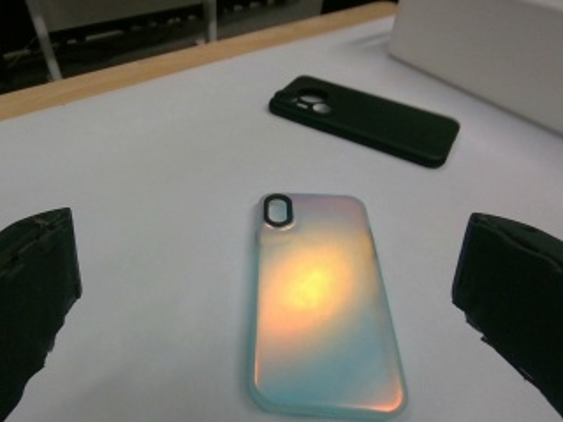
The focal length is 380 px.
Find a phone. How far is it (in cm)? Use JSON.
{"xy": [412, 134], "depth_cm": 32.9}
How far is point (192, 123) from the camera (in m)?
0.354
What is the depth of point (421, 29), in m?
0.411
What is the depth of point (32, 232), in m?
0.074
